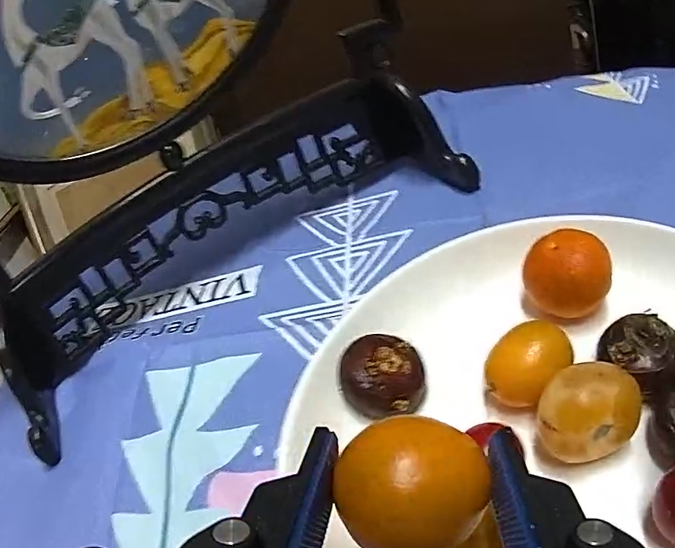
(1) Compare the depth of point (524,226) and point (292,41). Which is farther?
Solution: point (292,41)
(2) Now determine: point (61,198) or point (647,488), which is farther from the camera?
Solution: point (61,198)
(3) Point (335,357) vs point (52,392): is the first one farther from the camera?
Solution: Nope
(4) Depth reading at point (212,433)? Use inches. Digits only.
Solution: 9.9
